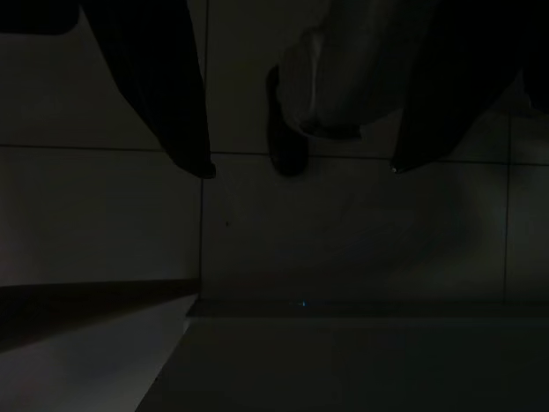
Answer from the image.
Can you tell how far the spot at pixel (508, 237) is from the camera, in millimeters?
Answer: It's about 652 mm away.
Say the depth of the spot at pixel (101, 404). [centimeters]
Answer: 61.5 cm.
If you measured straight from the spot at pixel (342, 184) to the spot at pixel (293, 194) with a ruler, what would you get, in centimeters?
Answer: Around 9.1 cm, point to point.
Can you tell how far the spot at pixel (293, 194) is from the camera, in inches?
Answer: I'd estimate 24.6 in.
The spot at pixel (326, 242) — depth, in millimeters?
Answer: Maybe 630 mm.
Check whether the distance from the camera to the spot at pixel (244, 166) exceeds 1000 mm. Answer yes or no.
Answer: No
